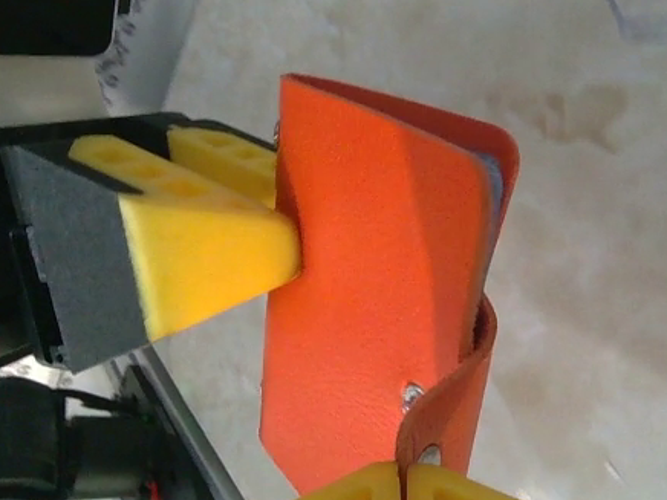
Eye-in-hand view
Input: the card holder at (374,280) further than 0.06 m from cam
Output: yep
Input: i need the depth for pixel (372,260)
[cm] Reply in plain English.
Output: The camera is separated from pixel (372,260) by 12.3 cm.
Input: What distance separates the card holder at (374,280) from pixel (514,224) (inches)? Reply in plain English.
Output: A string stretched from the card holder at (374,280) to pixel (514,224) would measure 5.9 in.
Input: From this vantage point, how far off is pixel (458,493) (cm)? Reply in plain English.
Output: Pixel (458,493) is at a depth of 7.8 cm.
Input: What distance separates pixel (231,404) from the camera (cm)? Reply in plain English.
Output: Pixel (231,404) is at a depth of 41.8 cm.
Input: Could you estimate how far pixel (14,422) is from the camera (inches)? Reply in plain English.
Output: The estimated depth of pixel (14,422) from the camera is 16.5 in.
